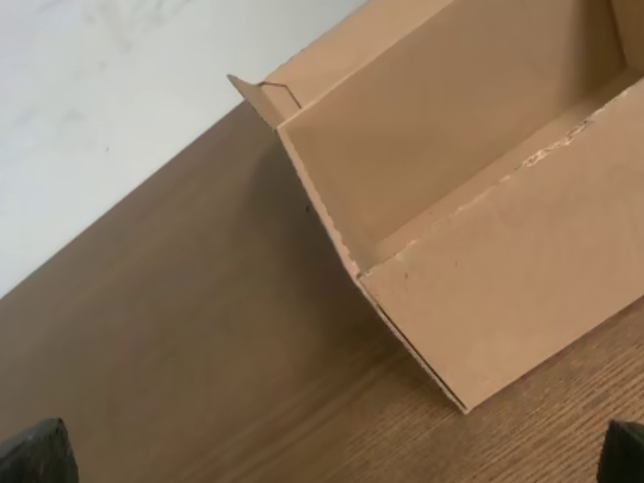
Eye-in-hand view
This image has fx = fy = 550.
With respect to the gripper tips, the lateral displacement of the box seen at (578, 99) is 140 millimeters right.
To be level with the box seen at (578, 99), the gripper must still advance 265 millimeters.
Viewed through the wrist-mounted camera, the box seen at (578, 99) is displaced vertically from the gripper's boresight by 14 millimeters up.
